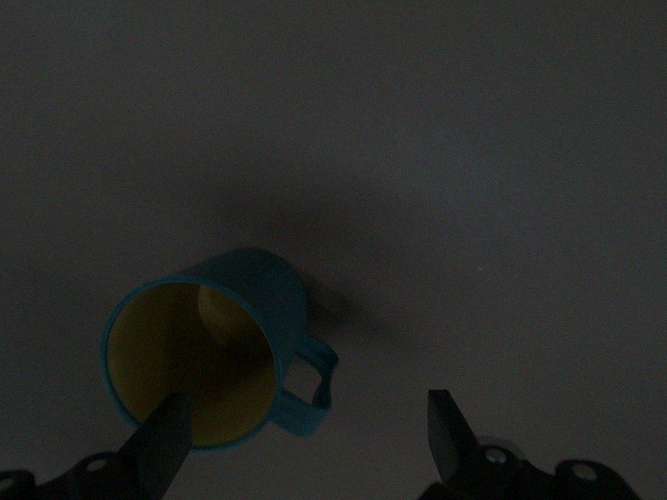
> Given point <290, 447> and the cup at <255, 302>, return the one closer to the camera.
cup at <255, 302>
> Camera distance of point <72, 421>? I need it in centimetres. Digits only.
29.1
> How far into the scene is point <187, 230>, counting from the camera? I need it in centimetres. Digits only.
25.9
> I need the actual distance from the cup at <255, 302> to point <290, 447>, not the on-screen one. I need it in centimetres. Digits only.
15.2
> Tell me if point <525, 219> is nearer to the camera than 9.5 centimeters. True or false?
False.
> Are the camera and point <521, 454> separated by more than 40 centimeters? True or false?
False.
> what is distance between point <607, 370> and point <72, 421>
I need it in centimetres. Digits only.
36.5
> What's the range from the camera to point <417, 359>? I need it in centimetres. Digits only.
25.7
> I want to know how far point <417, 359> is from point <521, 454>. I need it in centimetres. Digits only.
9.4
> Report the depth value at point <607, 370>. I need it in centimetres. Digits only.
24.5
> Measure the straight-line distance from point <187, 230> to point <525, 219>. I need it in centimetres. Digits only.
20.9
